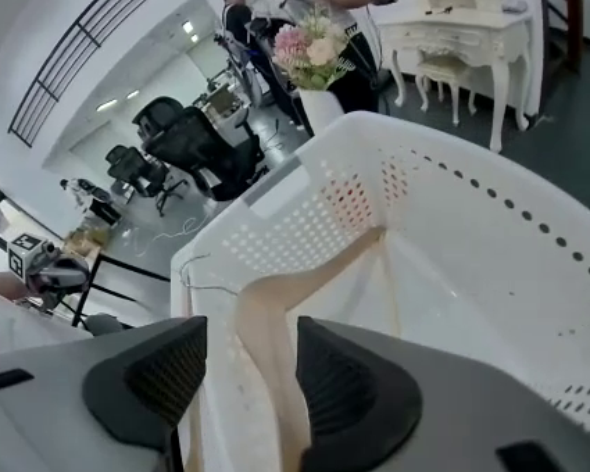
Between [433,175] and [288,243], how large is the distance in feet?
0.614

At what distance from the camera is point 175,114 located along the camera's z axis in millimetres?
899

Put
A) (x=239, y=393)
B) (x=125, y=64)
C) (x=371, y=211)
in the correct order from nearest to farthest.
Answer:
1. (x=239, y=393)
2. (x=371, y=211)
3. (x=125, y=64)

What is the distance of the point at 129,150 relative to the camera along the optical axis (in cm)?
196.0

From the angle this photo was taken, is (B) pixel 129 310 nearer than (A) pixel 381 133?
No

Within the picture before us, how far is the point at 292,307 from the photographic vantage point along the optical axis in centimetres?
34.7

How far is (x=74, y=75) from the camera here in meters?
1.992

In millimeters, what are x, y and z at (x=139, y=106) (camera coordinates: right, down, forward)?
(-3508, -3030, 3452)

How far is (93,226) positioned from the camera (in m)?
3.241

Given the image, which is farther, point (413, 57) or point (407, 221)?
point (413, 57)

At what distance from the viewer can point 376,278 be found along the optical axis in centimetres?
32.8

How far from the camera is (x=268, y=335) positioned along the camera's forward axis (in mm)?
249

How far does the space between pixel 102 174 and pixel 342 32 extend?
19.760ft

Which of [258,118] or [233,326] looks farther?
[258,118]

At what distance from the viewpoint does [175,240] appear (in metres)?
2.126

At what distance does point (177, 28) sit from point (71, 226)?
497.7cm

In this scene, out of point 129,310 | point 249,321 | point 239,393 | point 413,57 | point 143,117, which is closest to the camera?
point 239,393

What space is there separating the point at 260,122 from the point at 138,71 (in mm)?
3311

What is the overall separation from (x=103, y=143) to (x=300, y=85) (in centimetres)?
588.0

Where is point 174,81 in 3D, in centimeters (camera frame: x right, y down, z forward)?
(-258.8, -350.9, 345.2)

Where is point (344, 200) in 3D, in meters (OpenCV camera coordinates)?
(0.070, -0.048, 0.291)

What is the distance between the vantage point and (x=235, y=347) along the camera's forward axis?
0.583ft

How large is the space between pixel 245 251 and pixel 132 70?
5483 millimetres
